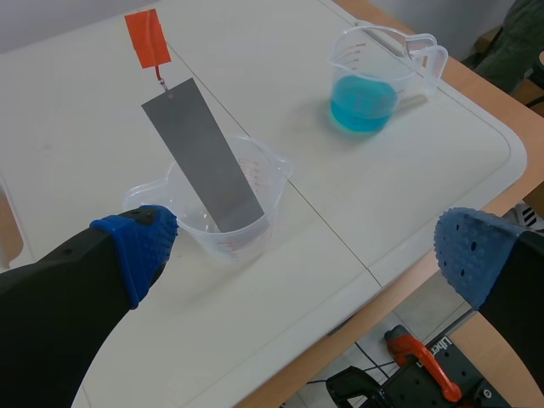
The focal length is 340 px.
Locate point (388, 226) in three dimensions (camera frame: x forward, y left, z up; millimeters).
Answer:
(334, -114, -16)

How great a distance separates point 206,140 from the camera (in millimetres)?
267

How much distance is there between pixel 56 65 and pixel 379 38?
1.385 feet

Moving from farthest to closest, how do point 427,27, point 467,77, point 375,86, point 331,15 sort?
1. point 427,27
2. point 467,77
3. point 331,15
4. point 375,86

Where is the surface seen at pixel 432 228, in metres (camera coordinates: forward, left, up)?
(0.332, -0.157, -0.018)

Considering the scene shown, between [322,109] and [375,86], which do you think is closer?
[375,86]

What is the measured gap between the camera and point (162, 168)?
14.52 inches

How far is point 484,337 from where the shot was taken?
0.490m

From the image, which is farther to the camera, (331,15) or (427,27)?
(427,27)

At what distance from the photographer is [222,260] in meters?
0.315

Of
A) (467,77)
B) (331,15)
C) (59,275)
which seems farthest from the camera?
(467,77)

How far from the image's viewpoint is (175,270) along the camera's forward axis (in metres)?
0.309

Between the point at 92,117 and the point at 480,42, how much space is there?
1.913 meters

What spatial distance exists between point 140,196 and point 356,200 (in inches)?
8.76

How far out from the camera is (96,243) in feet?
0.263

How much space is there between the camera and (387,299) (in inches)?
20.45

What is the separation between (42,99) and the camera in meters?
0.418

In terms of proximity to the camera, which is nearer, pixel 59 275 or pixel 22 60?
pixel 59 275

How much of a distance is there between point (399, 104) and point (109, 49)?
1.335 feet

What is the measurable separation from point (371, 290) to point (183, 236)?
185 mm

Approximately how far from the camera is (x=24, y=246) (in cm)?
31.6

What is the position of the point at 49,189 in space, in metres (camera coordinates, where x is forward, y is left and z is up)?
(0.352, 0.240, 0.023)

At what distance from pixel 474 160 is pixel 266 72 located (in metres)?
0.281
